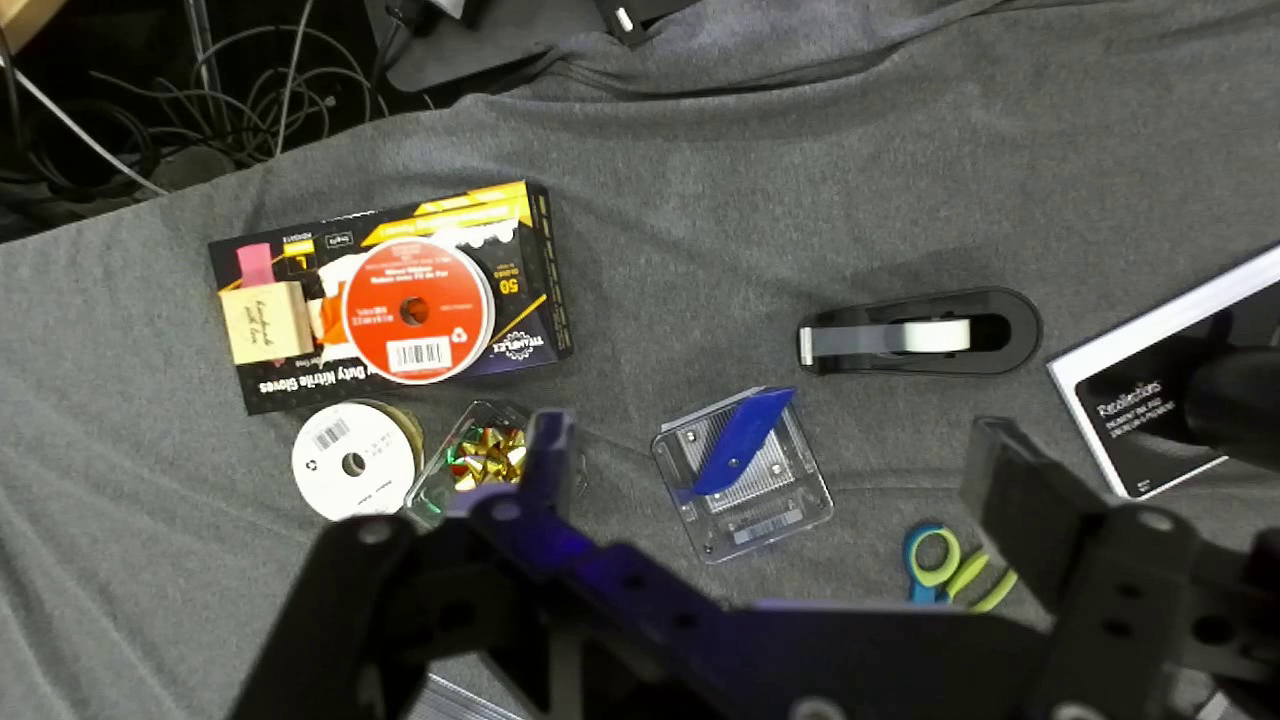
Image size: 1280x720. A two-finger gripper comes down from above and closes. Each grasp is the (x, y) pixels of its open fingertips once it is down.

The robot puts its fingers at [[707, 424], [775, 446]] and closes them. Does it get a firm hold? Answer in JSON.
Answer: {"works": true}

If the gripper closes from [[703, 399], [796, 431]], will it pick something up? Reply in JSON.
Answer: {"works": true}

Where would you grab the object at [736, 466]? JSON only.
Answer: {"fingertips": [[704, 429], [769, 457]]}

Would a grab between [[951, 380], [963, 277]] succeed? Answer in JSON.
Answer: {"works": true}

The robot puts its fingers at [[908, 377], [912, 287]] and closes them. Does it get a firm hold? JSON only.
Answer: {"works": true}

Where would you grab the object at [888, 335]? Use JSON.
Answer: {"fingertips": [[914, 389], [921, 272]]}

